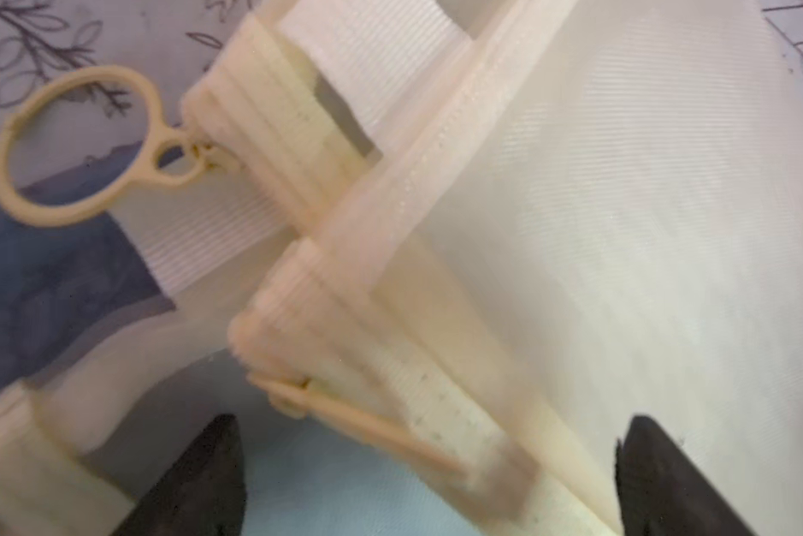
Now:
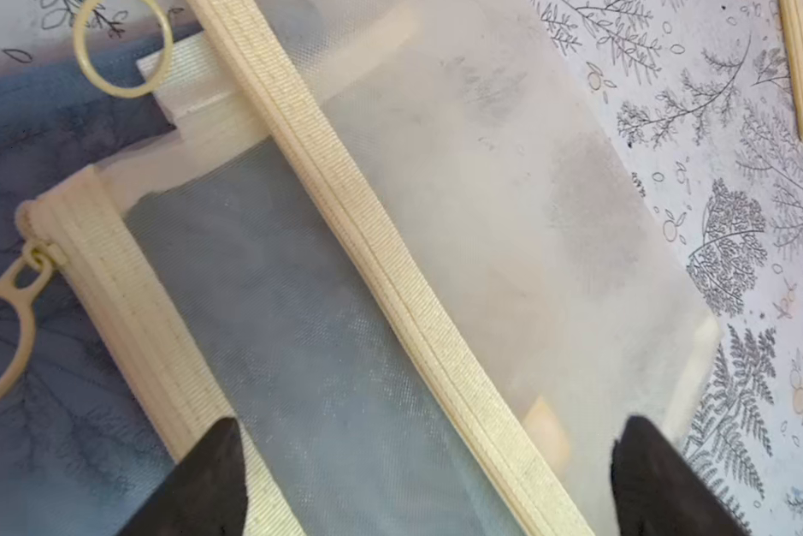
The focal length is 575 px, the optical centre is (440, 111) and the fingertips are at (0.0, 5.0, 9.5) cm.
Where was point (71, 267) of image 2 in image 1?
out of view
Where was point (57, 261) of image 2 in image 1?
out of view
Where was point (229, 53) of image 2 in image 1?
[273, 178]
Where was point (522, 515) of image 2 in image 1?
out of view
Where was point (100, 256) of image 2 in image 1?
[51, 519]
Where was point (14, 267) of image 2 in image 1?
out of view
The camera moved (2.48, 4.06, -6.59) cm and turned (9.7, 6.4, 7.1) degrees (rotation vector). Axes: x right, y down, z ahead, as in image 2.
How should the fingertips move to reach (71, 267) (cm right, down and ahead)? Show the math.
In image 1: out of view, so can't triangulate
Estimated depth: about 12.5 cm
Right of the camera: about -8.0 cm
Down from the camera: about 3.2 cm
From the fingertips = (right, down, depth) - fingertips = (-8.0, 3.2, 12.5) - (0.0, 5.0, 9.5) = (-8.0, -1.8, 3.0) cm
If I closed now, would that point be between the fingertips? no
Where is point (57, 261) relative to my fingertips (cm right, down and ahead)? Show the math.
In image 1: out of view, so can't triangulate
Estimated depth: about 12.3 cm
Right of the camera: about -8.2 cm
Down from the camera: about 3.0 cm
From the fingertips = (right, down, depth) - fingertips = (-8.2, 3.0, 12.3) - (0.0, 5.0, 9.5) = (-8.2, -2.0, 2.8) cm
If I closed now, would that point be between the fingertips? no
